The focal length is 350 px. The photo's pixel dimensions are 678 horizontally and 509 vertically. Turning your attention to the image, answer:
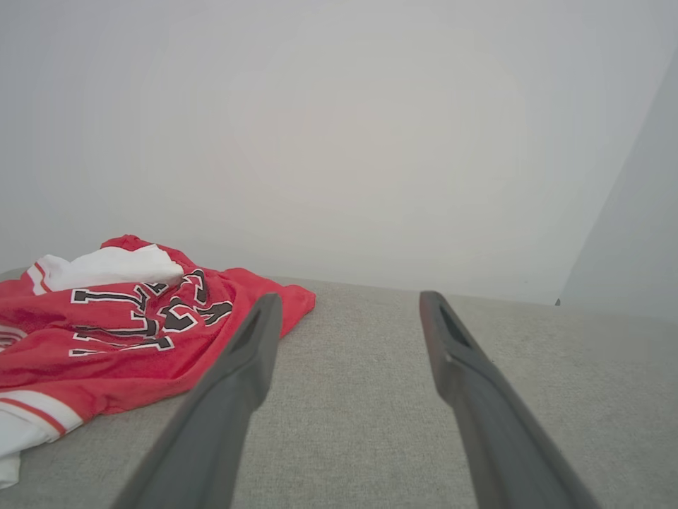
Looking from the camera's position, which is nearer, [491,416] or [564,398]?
[491,416]

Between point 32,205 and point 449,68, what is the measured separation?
2.346 ft

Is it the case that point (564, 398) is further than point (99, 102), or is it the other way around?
point (99, 102)

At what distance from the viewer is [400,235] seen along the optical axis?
66.0cm

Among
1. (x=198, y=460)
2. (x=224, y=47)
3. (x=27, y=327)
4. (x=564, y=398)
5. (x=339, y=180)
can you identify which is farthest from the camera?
(x=339, y=180)

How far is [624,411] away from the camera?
0.30 metres

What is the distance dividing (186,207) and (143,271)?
28.0 centimetres

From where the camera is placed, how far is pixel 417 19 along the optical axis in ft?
1.73

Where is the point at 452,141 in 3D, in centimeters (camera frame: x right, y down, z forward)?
(19.8, -19.6, 60.1)

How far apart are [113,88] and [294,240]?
13.84 inches

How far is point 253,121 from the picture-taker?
21.99 inches

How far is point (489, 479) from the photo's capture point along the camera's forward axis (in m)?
0.06

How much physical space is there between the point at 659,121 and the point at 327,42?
0.61 m

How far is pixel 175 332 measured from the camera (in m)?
0.29

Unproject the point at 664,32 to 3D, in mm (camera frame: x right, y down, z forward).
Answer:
(555, -380, 547)

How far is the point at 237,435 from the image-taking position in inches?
2.87

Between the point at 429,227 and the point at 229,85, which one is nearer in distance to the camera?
the point at 229,85

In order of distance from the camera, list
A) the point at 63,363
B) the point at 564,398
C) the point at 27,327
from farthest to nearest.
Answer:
the point at 564,398, the point at 27,327, the point at 63,363

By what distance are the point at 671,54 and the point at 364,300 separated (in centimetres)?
69.6

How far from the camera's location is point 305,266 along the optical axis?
26.21 inches

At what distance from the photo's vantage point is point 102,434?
0.23 meters

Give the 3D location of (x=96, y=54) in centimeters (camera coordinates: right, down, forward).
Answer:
(-34.3, -28.3, 50.4)

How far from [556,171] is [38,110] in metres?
0.87
